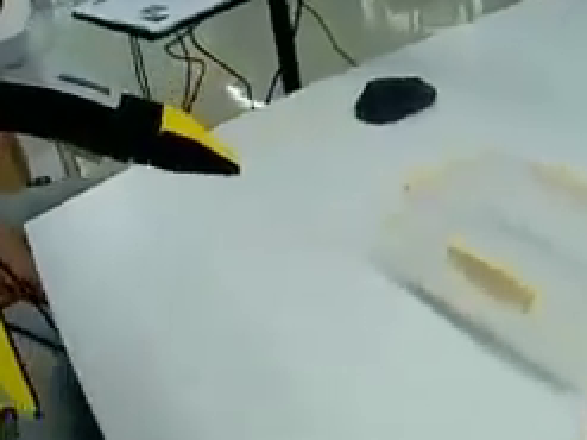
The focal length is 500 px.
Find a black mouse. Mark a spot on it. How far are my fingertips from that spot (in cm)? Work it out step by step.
Where the fingertips would meet: pixel (334, 378), depth ≈ 12.8 cm
Black mouse: pixel (388, 101), depth ≈ 56.3 cm
Forward = object depth − fingertip depth = 56.3 − 12.8 = 43.5 cm
Right of the fingertips ≈ 9.8 cm
Down from the fingertips ≈ -13.9 cm
Distance = √(forward² + right² + down²) = √(43.5² + 9.8² + (-13.9)²) = 46.7 cm
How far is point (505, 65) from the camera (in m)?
0.646
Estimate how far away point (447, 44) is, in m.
0.736
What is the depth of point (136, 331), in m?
0.353
